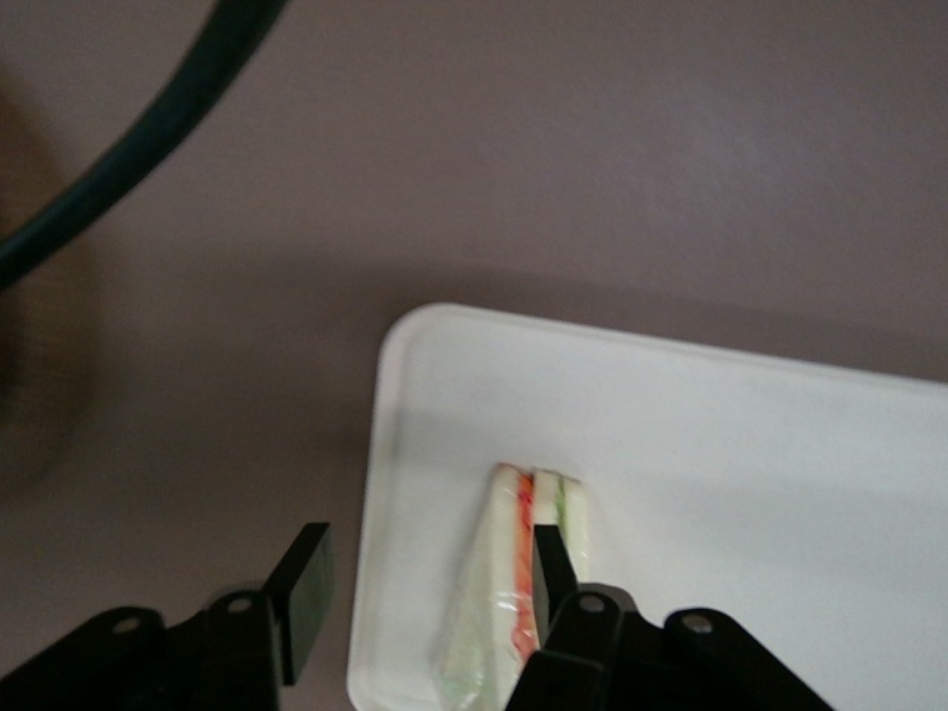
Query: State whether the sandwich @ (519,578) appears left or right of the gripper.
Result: Confirmed: right.
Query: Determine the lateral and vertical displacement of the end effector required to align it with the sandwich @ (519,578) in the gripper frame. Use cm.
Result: Shift 3.5 cm to the right and 8.3 cm down.
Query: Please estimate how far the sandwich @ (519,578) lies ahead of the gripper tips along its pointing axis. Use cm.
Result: Looks like 12.6 cm.
